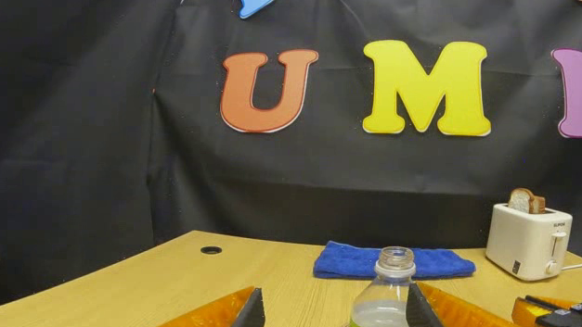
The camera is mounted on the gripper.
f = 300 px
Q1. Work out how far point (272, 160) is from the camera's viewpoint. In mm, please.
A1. 780 mm.

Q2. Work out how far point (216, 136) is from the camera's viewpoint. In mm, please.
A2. 843 mm.

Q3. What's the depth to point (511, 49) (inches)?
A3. 23.1 in.

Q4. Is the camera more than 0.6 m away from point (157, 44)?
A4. Yes.

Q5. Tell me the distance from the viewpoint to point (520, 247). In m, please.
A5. 0.422 m.

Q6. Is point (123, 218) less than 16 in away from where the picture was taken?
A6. No.

